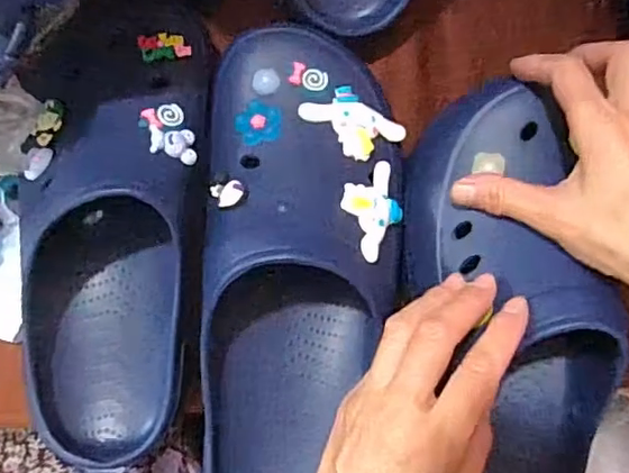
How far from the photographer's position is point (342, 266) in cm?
31.9

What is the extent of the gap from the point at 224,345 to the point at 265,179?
10.1cm

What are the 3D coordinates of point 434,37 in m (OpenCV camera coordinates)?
(0.082, -0.135, 0.427)

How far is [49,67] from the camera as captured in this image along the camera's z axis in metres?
0.336

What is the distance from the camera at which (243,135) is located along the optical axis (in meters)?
0.345

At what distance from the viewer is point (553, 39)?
0.424 m

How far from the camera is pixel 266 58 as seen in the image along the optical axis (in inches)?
13.99

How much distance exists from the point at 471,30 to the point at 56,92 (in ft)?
0.877

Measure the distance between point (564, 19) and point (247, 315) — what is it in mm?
291

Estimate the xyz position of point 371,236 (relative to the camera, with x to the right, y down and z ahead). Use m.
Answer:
(0.030, 0.000, 0.337)

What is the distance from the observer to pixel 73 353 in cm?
36.3

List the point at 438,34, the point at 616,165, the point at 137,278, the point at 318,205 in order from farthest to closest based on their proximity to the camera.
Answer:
1. the point at 438,34
2. the point at 137,278
3. the point at 318,205
4. the point at 616,165

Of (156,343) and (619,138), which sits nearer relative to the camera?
(619,138)

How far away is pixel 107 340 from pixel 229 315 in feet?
0.227

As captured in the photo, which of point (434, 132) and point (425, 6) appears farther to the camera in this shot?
point (425, 6)

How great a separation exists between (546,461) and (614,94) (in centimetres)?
21.0

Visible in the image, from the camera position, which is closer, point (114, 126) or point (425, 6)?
point (114, 126)

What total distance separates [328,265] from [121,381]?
0.138 m

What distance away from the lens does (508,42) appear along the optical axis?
1.395 ft

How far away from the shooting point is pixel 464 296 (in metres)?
0.317

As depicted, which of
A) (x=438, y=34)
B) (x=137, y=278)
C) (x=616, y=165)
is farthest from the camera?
(x=438, y=34)

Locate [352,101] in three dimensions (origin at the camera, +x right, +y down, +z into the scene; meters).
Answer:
(0.021, -0.076, 0.357)

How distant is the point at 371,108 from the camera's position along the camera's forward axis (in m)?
0.361
